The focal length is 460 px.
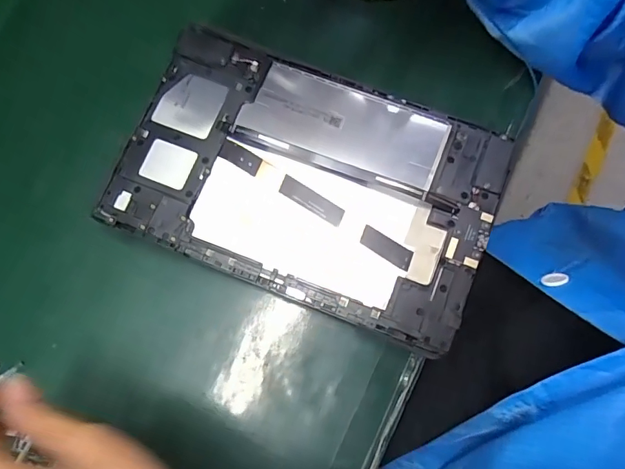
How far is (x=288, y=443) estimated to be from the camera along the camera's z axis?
29.0cm

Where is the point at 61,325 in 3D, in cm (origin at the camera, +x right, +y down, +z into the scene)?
(-16.6, 6.0, 30.9)

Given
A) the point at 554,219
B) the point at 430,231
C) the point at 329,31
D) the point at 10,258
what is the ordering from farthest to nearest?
the point at 554,219
the point at 329,31
the point at 10,258
the point at 430,231

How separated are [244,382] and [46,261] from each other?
6.34 inches

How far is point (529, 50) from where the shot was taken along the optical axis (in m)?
0.31

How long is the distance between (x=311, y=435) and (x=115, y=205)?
0.639ft

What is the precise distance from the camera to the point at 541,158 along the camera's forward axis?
1023 mm

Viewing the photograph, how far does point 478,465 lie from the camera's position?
0.31m

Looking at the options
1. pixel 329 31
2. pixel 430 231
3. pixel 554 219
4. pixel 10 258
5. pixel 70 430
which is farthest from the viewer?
pixel 554 219

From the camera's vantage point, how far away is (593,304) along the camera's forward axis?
315mm

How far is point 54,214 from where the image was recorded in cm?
33.2

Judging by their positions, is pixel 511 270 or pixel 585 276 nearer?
pixel 585 276

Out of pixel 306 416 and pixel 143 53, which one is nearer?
pixel 306 416

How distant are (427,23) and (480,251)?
0.623 feet

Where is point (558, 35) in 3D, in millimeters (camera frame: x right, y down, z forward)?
(154, -125, 287)

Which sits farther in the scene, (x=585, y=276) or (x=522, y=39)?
(x=585, y=276)

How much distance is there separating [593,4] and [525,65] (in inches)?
2.70

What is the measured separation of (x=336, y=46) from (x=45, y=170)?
0.24 meters

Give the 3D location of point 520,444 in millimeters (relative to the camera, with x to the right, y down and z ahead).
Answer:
(135, 137, 291)

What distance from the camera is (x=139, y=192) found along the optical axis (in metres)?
0.30

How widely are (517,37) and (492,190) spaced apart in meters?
0.11

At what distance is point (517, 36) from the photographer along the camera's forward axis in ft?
1.01

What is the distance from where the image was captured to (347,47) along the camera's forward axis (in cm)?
38.1
